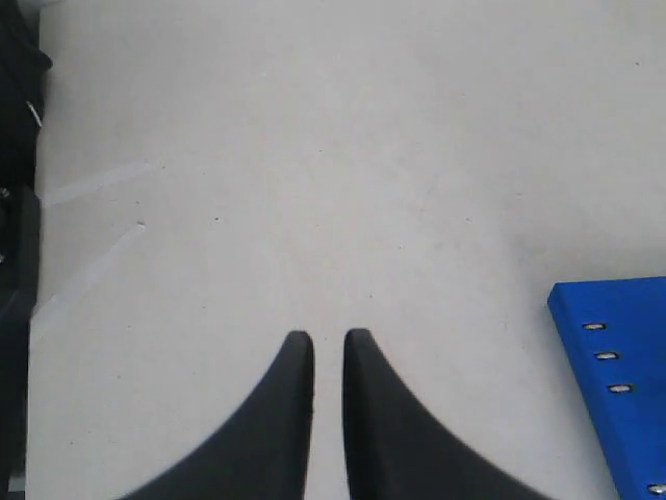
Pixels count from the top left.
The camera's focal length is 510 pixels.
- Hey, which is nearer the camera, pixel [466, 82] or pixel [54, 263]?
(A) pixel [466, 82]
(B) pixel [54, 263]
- B
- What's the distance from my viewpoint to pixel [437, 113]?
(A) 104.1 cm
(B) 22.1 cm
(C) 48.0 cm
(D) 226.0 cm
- C
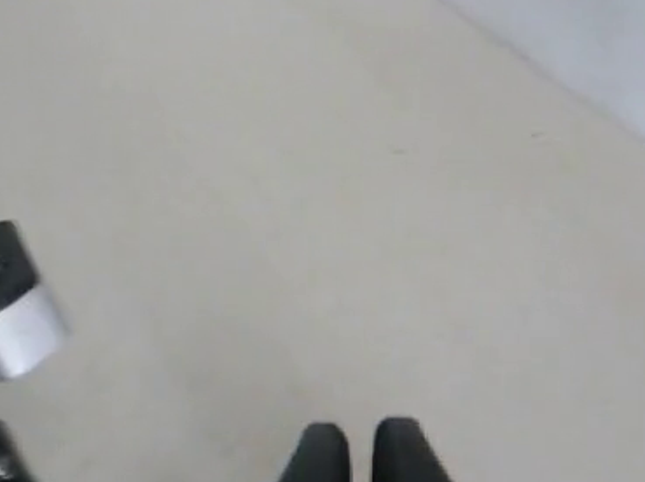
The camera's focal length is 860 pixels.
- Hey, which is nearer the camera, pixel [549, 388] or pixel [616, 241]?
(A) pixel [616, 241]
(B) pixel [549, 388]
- B
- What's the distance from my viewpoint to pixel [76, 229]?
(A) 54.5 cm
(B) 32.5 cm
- A
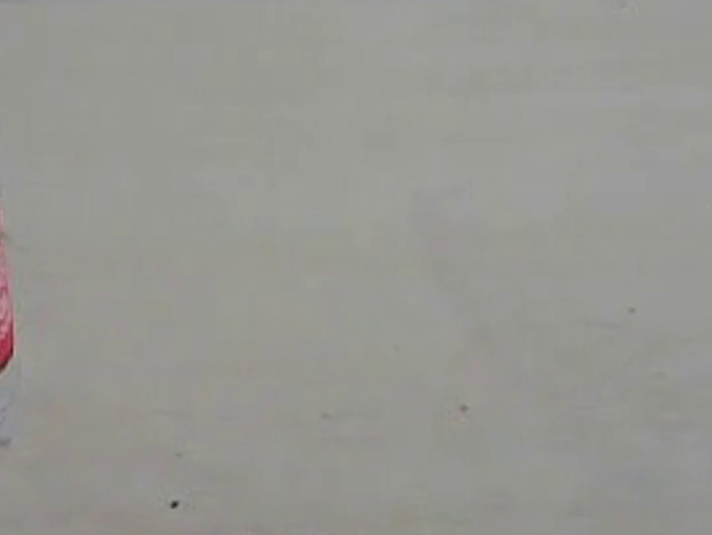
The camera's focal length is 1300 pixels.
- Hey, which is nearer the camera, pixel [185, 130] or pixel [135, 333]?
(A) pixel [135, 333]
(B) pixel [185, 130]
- A
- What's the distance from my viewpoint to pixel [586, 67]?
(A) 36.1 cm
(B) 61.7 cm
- B
